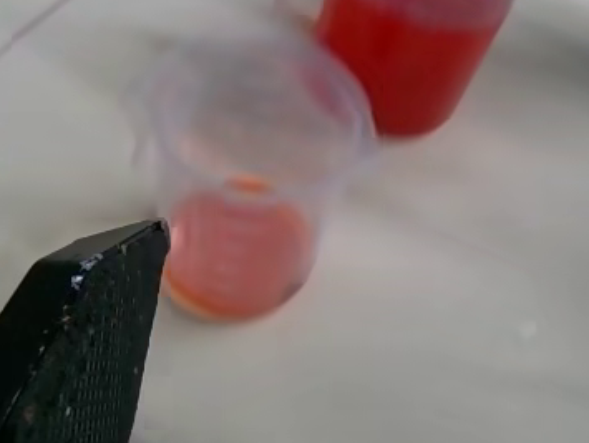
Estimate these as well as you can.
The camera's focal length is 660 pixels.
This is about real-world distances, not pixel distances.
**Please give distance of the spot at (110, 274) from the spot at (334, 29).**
25.2 centimeters

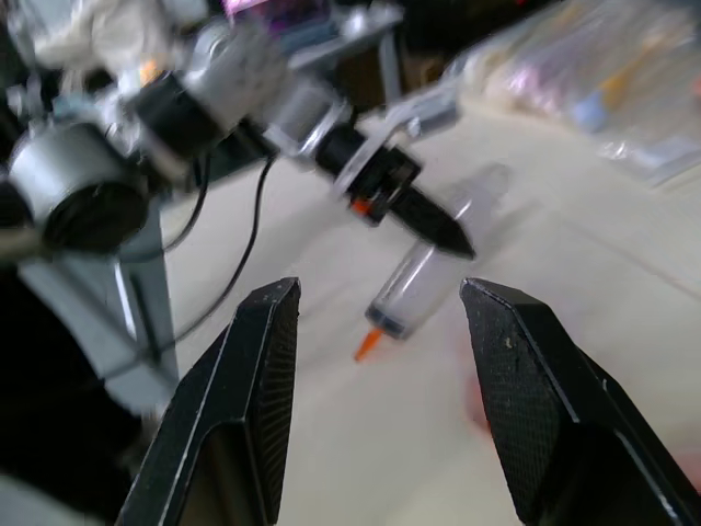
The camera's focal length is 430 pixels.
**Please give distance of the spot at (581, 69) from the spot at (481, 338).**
57.2 centimeters

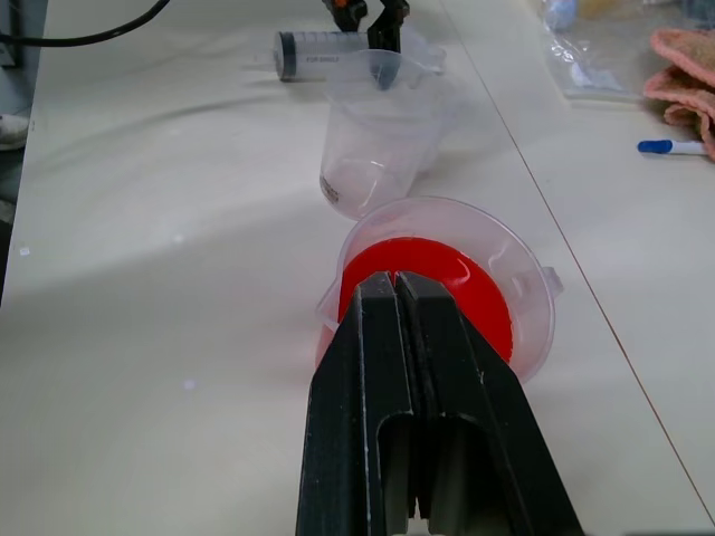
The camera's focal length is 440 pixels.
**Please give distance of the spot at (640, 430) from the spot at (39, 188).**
42.1 centimeters

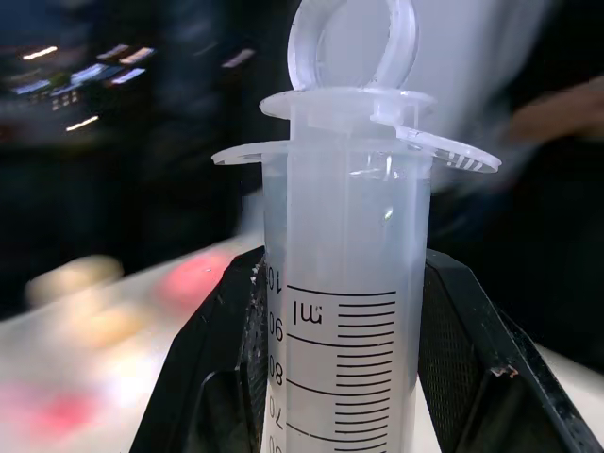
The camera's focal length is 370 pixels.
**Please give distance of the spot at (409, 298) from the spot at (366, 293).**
1.0 centimeters

